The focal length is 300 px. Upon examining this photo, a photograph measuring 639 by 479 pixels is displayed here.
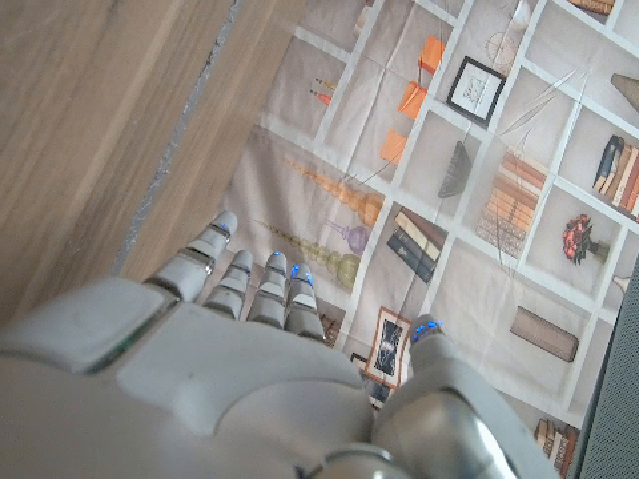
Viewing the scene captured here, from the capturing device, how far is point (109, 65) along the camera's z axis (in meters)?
0.151

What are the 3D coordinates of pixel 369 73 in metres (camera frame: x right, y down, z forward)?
(0.091, -0.281, 0.562)

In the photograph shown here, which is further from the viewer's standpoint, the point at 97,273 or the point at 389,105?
the point at 389,105

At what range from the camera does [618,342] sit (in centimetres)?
117.8

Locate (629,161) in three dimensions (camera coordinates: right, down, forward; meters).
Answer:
(0.635, -0.147, 0.645)

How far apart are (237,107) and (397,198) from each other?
31.0 cm

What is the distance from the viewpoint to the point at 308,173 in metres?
0.525

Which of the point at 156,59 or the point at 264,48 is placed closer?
the point at 156,59

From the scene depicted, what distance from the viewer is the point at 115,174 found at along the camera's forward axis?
189 mm

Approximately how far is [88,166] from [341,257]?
1.326 feet

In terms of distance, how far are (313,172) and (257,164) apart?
0.098m

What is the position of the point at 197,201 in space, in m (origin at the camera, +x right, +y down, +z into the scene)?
(-0.158, -0.045, 0.380)

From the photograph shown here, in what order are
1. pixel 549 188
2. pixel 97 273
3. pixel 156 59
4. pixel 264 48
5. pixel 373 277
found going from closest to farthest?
pixel 156 59 < pixel 97 273 < pixel 264 48 < pixel 373 277 < pixel 549 188

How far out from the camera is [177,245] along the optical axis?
0.367 metres

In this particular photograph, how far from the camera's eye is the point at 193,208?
0.375m

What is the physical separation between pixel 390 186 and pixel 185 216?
356 millimetres

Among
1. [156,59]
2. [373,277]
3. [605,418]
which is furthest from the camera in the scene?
[605,418]

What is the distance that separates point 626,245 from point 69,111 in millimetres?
897

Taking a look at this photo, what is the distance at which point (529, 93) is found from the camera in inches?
24.16

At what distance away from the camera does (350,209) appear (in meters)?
0.536

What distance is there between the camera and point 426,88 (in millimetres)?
578

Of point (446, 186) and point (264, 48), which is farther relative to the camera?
point (446, 186)

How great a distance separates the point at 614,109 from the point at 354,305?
2.157ft
